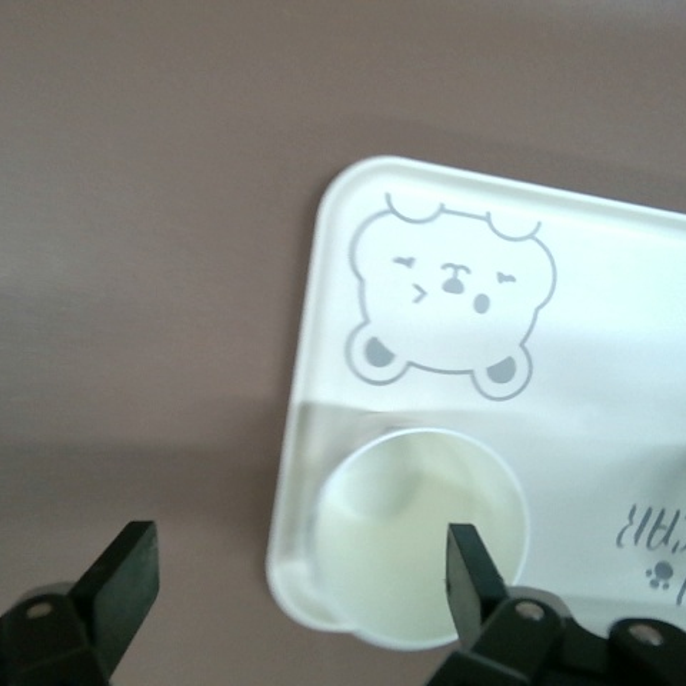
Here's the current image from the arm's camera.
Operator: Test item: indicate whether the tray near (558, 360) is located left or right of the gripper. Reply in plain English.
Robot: The tray is positioned to the gripper's right.
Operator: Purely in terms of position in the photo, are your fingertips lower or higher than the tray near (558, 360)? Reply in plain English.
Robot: The fingertips are lower in the photo.
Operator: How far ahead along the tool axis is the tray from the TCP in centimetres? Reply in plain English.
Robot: Only counting the approach direction, the tray is forward of the fingertip plane by 11.4 centimeters.
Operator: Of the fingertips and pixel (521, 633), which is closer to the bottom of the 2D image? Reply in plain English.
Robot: Pixel (521, 633) is nearer the bottom of the 2D image than the fingertips.
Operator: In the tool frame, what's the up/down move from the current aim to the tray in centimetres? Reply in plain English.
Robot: The up/down move of the end effector in its own frame that lines it up with the tray is 4.7 centimeters up.
